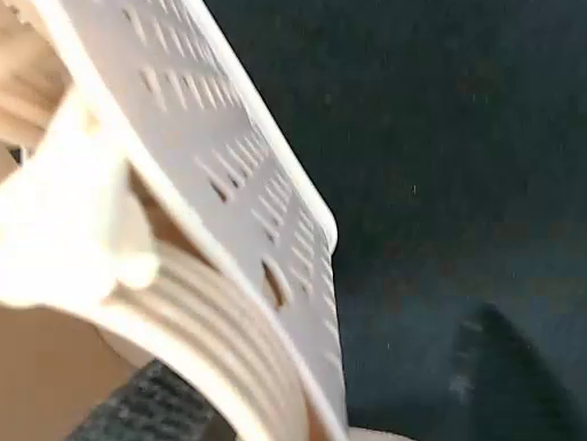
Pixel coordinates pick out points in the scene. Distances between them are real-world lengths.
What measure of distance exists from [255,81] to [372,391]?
6.11 inches

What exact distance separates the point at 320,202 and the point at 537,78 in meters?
0.103

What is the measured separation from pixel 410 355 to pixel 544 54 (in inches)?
5.69

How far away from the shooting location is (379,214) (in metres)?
0.230

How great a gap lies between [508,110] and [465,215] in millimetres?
48

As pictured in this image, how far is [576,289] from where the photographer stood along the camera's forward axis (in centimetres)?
23.3

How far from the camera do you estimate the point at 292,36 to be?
0.213 m

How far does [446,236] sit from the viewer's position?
0.758ft

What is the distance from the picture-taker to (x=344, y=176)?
0.746 feet

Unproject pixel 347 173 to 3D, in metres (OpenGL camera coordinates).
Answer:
(0.024, 0.021, -0.227)

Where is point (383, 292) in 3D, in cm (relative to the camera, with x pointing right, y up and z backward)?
(4.2, -3.3, -23.6)

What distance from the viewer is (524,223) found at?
0.749 ft

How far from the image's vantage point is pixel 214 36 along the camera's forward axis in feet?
0.677

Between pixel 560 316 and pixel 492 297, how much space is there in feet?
0.110

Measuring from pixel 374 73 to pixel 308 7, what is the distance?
37mm

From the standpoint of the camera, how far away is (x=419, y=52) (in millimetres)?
211

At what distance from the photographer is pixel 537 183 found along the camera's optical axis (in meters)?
0.224

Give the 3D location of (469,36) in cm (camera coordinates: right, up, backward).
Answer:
(7.1, 7.4, -20.9)
